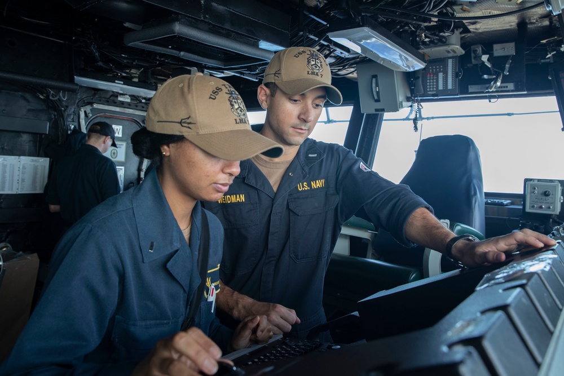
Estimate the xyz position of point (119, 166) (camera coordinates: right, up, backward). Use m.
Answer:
(-2.05, 0.28, -5.17)

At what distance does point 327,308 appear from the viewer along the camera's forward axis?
279 centimetres

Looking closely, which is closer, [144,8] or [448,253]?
[448,253]

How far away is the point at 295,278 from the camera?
170cm

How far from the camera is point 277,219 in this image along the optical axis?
5.51 feet

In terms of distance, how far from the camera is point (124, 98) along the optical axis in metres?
5.09

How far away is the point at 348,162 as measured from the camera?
180 cm

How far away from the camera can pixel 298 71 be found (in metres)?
1.64

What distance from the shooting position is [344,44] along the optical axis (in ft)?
8.70

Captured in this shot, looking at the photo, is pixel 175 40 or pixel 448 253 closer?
pixel 448 253

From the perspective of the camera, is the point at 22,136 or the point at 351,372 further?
the point at 22,136

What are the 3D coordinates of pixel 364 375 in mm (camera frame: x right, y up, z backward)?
(85, -193, -422)

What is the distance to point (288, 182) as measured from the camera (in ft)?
5.59

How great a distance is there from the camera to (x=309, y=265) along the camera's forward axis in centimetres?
172

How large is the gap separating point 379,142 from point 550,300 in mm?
3756

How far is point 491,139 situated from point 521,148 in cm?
25

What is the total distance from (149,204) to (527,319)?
0.87 m

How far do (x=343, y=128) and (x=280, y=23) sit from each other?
1.87m

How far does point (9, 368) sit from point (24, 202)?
3951 millimetres

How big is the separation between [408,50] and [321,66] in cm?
142

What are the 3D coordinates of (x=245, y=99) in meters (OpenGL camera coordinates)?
(-0.47, 1.13, -5.22)

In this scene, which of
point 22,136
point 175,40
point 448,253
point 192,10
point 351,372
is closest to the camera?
point 351,372

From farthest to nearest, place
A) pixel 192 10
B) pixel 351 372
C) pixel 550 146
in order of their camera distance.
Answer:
pixel 550 146 → pixel 192 10 → pixel 351 372
